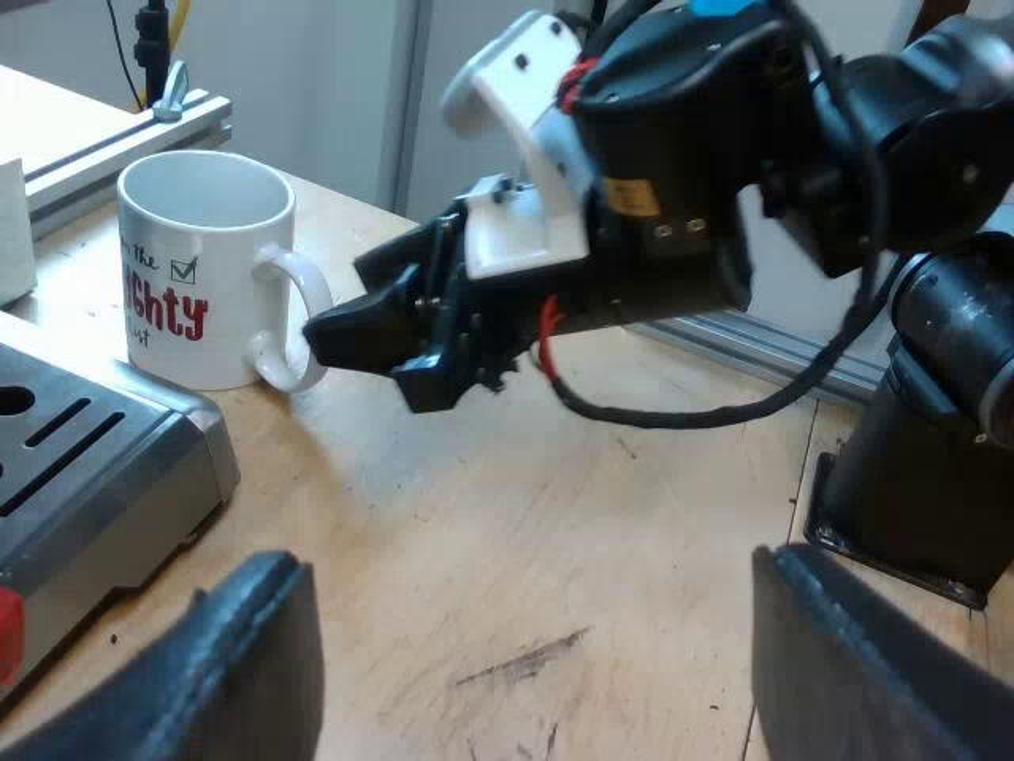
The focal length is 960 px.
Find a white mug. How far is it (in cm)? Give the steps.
Pixel: (195, 300)
Edge pixels: (220, 153), (231, 388)
Size in pixels = √((231 - 220)² + (388 - 153)²) = 235 px
Real size ≈ 12.0 cm
Depth = focal length · real size / size in pixels = 960 · 12.0 / 235 = 49.0 cm
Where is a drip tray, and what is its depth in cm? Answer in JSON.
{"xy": [118, 460], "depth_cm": 36.3}
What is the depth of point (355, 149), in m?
1.517
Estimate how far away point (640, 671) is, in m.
0.408
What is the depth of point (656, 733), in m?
0.385
